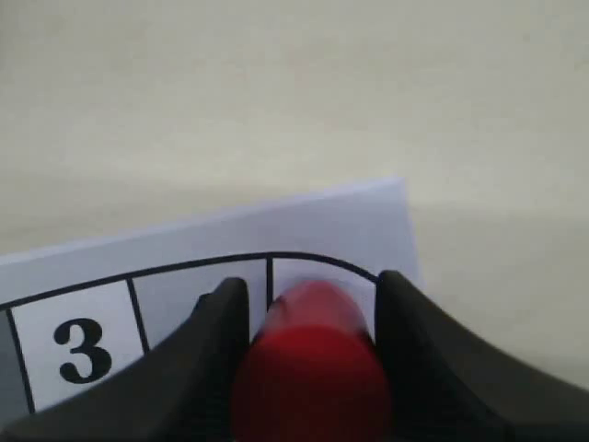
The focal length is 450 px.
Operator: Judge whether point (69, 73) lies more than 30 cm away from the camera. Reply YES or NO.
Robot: NO.
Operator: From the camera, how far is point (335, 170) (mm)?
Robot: 163 mm.
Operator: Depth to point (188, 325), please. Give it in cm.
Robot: 9.1 cm.
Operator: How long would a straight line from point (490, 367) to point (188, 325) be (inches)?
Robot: 2.2 in.
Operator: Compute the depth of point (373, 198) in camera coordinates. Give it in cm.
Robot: 16.1 cm.
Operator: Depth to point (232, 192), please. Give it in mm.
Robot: 164 mm.
